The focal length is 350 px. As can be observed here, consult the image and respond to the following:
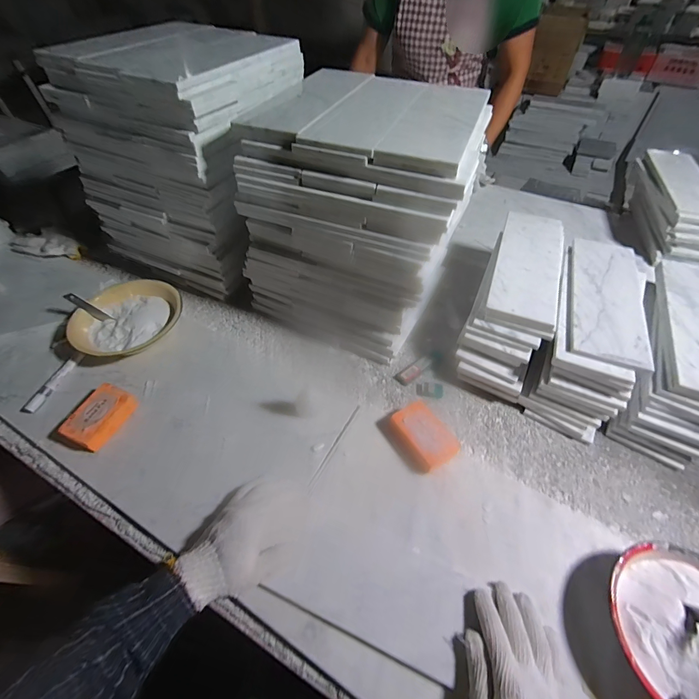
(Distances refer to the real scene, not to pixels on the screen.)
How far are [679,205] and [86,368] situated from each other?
1.199 m

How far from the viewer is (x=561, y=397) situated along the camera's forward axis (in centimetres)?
53.0

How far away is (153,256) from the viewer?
736mm

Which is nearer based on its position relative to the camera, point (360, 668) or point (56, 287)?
point (360, 668)

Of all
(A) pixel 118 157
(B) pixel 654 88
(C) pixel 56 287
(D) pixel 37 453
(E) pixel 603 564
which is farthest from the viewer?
(B) pixel 654 88

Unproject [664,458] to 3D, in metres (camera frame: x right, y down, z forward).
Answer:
(0.466, 0.161, 0.516)

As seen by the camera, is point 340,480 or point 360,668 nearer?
point 360,668

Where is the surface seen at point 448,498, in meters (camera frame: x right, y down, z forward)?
(0.138, 0.208, 0.487)

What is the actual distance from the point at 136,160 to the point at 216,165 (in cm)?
14.5

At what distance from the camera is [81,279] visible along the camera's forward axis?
766mm

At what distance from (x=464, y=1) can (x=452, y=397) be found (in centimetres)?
98.3

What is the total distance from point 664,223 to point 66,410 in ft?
4.020

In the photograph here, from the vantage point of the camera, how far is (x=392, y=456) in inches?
20.42

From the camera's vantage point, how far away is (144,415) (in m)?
0.556

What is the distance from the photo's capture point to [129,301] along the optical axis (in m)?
0.677

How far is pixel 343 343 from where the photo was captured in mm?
654

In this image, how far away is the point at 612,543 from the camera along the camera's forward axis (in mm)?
443

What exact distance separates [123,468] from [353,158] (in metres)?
0.531

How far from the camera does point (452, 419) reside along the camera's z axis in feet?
1.855

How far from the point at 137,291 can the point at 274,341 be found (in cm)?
29.3

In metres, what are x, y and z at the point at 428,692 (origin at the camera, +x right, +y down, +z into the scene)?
(0.081, 0.351, 0.357)

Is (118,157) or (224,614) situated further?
(118,157)

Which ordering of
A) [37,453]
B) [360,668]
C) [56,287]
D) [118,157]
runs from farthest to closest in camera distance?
[56,287] → [118,157] → [37,453] → [360,668]
